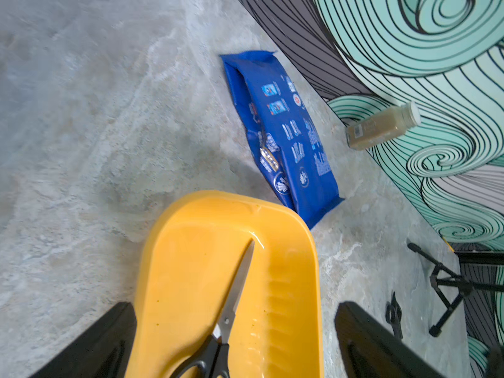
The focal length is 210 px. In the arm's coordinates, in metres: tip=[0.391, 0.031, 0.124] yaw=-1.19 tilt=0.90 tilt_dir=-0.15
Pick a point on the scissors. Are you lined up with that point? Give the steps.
Scissors: at (211, 356)
Where the gripper would land if lowered vertically: (166, 285)
Error right in the image: about 0.040 m
Error up in the image: about -0.055 m
Image right, in the arm's axes = (cos(yaw), sin(yaw)) = (cos(-1.19), sin(-1.19)) = (0.372, -0.928)
Image up, in the arm's axes = (-sin(yaw), cos(yaw)) = (0.928, 0.372)
Move = error right * image right + error up * image up = 0.040 * (0.372, -0.928) + (-0.055) * (0.928, 0.372) = (-0.036, -0.058) m
New position = tip + move = (0.391, 0.031) + (-0.036, -0.058) = (0.355, -0.027) m
Distance to move = sqrt((-0.036)^2 + (-0.058)^2) = 0.068 m
Lined up (within 0.02 m)? 0.068 >= 0.02, so no
